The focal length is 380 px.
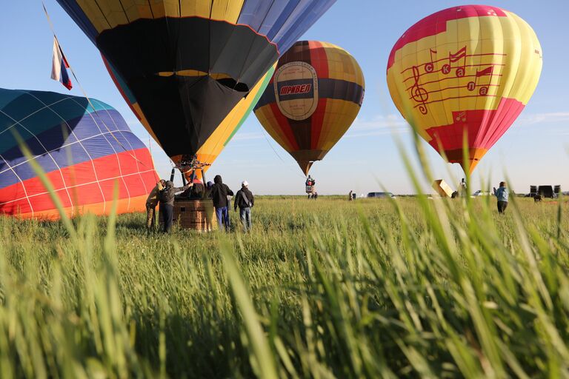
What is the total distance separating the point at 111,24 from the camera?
823 cm

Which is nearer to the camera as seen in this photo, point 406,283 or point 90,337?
point 90,337

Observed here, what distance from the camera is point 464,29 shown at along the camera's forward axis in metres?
16.0

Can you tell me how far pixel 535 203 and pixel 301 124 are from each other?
11.9 meters

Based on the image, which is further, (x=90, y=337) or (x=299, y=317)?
(x=299, y=317)

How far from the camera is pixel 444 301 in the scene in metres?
0.88

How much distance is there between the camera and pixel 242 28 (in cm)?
858

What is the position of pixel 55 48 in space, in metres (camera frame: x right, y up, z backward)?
(-7.84, 4.84, -12.91)

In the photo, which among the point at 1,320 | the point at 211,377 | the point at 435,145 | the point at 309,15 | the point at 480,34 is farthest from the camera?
the point at 435,145

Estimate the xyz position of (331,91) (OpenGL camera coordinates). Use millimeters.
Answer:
(2571, 5366, -20578)

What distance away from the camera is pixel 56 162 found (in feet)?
39.8

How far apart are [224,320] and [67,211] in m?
12.4

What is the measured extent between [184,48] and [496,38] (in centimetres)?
1394

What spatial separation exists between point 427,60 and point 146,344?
17.8 meters

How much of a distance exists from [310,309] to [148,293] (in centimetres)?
116

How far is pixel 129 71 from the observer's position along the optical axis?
8641 millimetres

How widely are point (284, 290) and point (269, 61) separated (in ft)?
29.2

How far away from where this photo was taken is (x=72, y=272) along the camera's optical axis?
2.94m

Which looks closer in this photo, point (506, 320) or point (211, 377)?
point (506, 320)

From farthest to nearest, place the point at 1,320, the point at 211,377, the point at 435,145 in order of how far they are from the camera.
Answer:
the point at 435,145 > the point at 211,377 > the point at 1,320

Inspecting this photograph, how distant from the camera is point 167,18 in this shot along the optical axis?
25.8 ft

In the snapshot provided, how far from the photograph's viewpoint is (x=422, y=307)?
78 centimetres

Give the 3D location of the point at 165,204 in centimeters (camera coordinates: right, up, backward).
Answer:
(-288, -37, -912)
